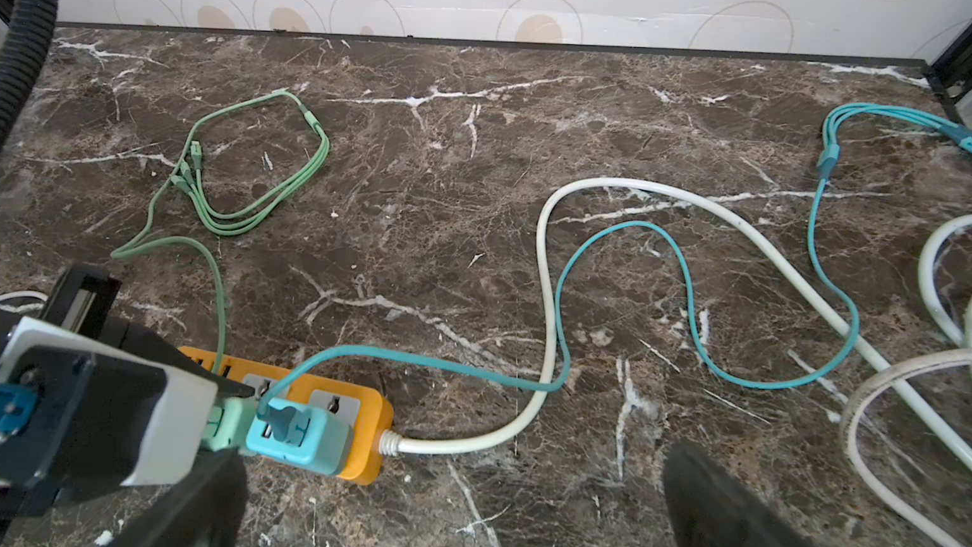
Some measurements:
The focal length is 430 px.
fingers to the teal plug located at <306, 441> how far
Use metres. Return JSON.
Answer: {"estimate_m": 0.15}
